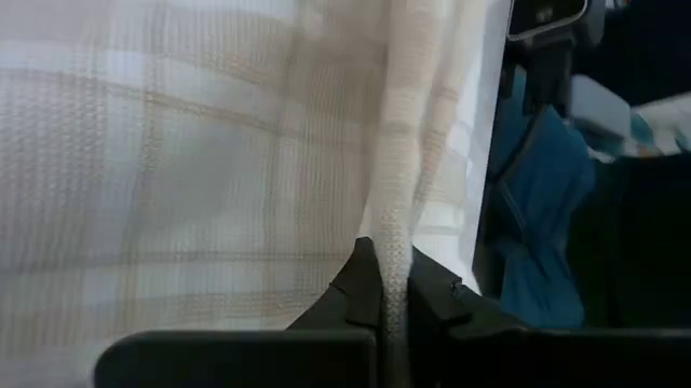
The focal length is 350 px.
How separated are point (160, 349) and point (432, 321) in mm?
42

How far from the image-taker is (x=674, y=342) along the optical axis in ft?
0.113

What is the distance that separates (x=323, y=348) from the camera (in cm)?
3.5

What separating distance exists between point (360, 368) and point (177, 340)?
1.9cm

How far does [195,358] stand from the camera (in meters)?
0.035

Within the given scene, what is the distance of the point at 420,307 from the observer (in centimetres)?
6.6

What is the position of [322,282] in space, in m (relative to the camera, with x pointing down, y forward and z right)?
(0.035, 0.144, -0.011)

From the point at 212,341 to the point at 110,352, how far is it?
0.036 ft

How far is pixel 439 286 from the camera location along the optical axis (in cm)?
7.2

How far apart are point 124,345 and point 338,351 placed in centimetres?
2.2

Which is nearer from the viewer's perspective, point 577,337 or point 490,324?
point 577,337

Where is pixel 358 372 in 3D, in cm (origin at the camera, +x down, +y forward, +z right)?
(1.8, 3.6, 0.1)

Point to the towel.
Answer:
(394, 233)

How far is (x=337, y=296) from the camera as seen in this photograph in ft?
0.223

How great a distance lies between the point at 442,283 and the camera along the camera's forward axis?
0.073 metres

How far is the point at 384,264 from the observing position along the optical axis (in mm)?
84
